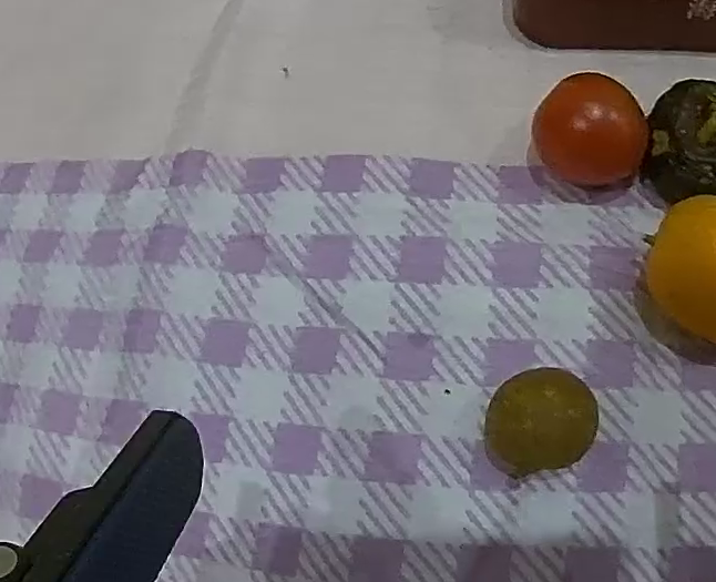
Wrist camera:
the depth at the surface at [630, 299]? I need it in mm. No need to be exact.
171 mm.
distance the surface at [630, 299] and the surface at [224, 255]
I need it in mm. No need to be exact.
115 mm.
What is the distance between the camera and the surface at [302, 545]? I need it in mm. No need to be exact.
165 mm.
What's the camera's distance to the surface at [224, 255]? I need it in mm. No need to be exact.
199 mm.
